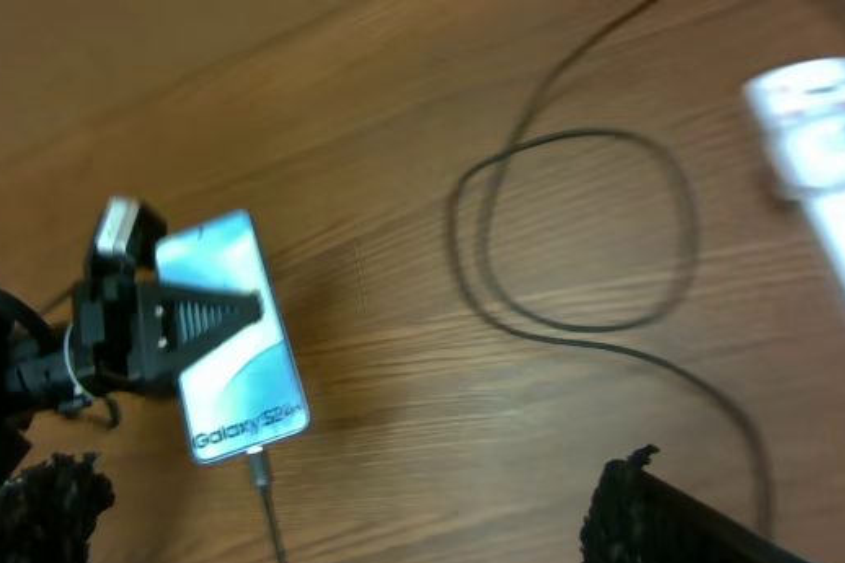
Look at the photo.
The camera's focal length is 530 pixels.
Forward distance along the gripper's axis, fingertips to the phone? 19.7 cm.
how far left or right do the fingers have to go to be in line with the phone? Left by 6.6 cm.
